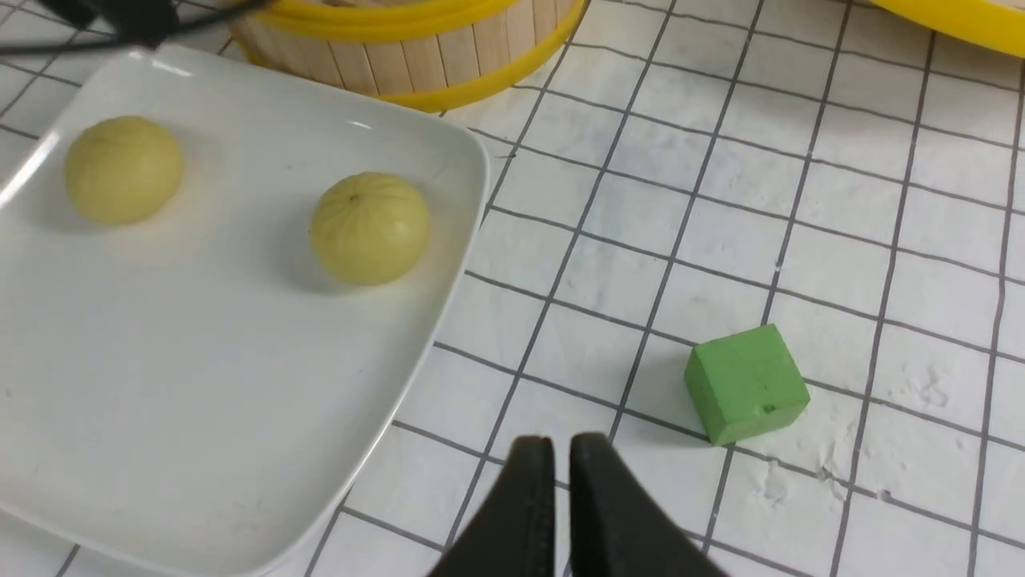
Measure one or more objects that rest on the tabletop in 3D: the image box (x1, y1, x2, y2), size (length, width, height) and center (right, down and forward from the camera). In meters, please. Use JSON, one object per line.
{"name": "green cube", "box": [685, 325, 810, 446], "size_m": [0.037, 0.036, 0.036], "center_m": [0.093, 0.043, 0.294]}

